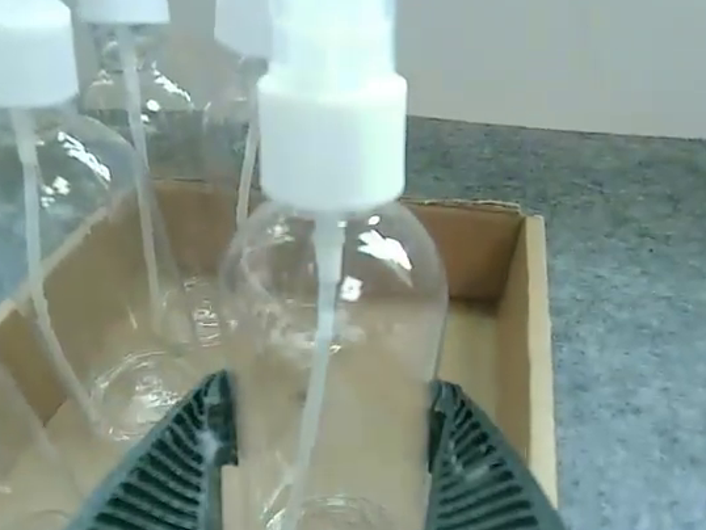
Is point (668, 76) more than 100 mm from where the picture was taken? yes
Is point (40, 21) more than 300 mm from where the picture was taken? no
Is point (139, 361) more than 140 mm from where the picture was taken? yes
